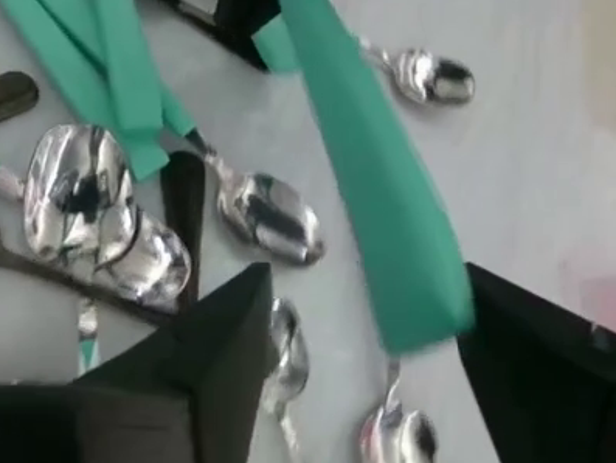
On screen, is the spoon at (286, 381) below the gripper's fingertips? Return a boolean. true
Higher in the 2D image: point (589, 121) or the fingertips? point (589, 121)
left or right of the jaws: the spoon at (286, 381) left
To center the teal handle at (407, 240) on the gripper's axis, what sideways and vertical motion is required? right by 0.3 inches / up by 0.7 inches
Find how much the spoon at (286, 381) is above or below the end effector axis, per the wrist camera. down by 3.7 inches
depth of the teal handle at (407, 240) 3.5 inches
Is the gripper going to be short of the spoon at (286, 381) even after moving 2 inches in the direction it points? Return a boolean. true
